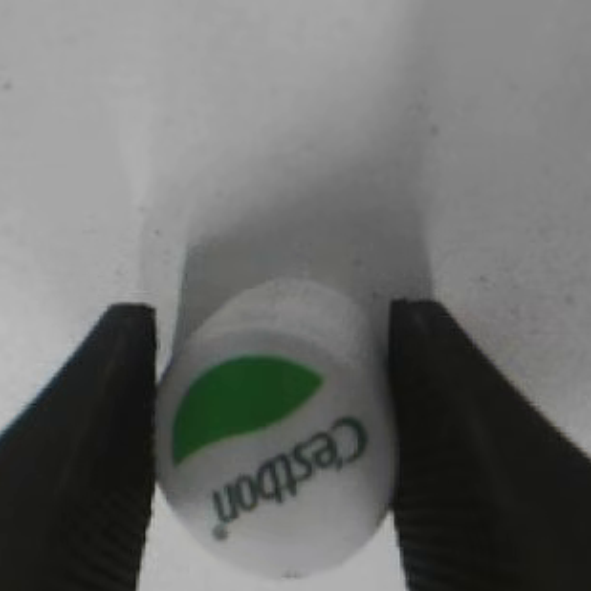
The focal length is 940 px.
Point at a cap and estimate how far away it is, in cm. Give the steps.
Location: (274, 454)
Endpoints: (255, 287), (290, 577)
Apparent size = √((290 - 255)² + (577 - 287)²) = 292 px
Actual size ≈ 3.6 cm
Distance from the camera = focal length · actual size / apparent size = 940 · 3.6 / 292 = 11.6 cm
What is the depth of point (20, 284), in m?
0.14
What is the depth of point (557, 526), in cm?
7.2
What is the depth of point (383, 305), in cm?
13.1
